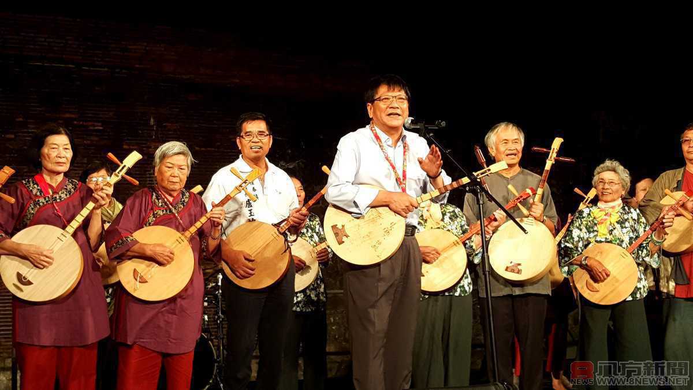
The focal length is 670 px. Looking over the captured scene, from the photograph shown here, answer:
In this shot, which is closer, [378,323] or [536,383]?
[378,323]

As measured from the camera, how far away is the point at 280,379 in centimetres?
444

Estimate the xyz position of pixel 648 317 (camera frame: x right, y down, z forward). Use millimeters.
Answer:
(3164, 1281, 6977)

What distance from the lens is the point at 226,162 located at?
632 centimetres

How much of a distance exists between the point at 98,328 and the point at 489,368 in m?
2.23

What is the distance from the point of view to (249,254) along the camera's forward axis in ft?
13.1

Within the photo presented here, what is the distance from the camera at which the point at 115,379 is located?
509 cm

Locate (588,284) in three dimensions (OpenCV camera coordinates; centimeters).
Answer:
(169, 63, 467)

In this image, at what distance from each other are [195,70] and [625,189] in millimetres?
3865

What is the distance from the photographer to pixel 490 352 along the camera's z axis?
359 centimetres

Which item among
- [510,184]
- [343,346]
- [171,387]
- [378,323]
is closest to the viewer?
[378,323]

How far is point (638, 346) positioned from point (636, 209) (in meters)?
1.03

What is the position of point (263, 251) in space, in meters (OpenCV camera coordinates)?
(-0.50, 0.34, 4.02)

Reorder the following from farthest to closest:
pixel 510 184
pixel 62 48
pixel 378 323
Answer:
1. pixel 62 48
2. pixel 510 184
3. pixel 378 323

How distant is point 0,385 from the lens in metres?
5.50

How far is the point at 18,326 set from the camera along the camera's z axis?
368cm

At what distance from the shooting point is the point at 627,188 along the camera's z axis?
16.6ft

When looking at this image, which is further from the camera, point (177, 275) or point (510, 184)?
point (510, 184)

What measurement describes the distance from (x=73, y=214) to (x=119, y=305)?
589 millimetres

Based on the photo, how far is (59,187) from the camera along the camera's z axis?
152 inches

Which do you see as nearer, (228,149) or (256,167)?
(256,167)

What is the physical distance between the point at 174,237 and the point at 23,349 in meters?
1.01

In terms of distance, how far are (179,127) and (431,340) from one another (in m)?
3.05
